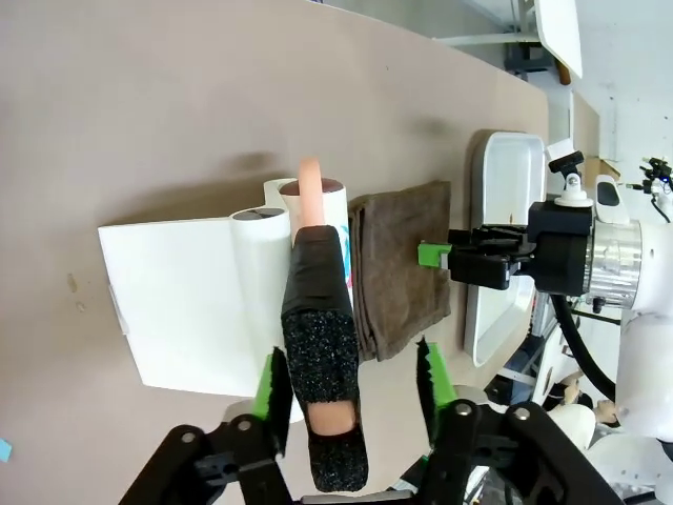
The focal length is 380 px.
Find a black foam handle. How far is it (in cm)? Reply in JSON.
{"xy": [317, 283], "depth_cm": 11.4}
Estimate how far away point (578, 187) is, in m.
0.281
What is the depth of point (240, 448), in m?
0.090
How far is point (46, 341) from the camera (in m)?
0.163
